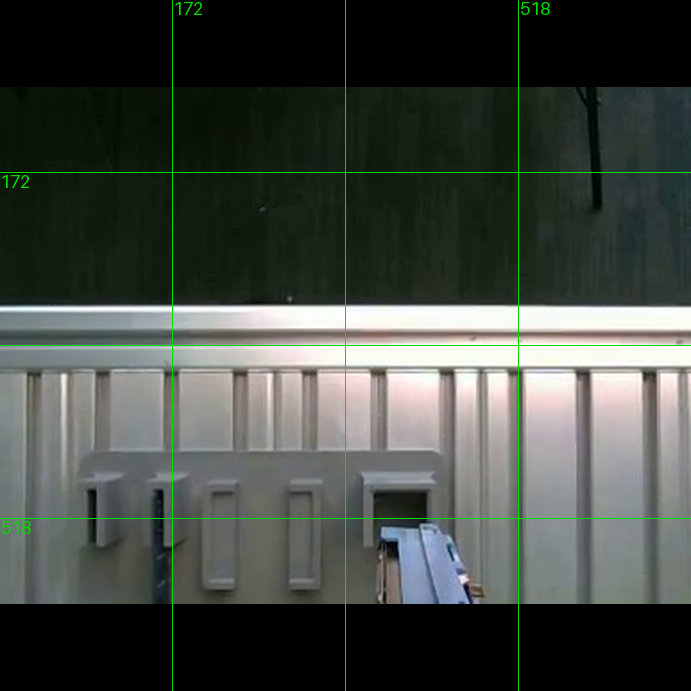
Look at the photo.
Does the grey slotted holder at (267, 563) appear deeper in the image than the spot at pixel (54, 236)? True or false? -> False
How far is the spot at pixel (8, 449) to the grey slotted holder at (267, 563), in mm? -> The actual distance between the spot at pixel (8, 449) and the grey slotted holder at (267, 563) is close to 163 mm.
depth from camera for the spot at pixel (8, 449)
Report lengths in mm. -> From the lens, the spot at pixel (8, 449) is about 413 mm away.
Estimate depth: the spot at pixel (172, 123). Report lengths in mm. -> The scene depth at the spot at pixel (172, 123) is 1282 mm.
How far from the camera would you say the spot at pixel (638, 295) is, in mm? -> The spot at pixel (638, 295) lies at roughly 1233 mm from the camera.
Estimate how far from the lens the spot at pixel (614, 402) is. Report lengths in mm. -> The spot at pixel (614, 402) appears at a camera distance of 404 mm.
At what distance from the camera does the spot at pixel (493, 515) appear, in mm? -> The distance from the camera to the spot at pixel (493, 515) is 399 mm.
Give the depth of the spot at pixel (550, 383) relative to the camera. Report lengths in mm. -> From where the picture was taken, the spot at pixel (550, 383) is about 406 mm away.
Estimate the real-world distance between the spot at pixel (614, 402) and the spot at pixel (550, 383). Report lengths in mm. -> A straight line from the spot at pixel (614, 402) to the spot at pixel (550, 383) would be 40 mm long.
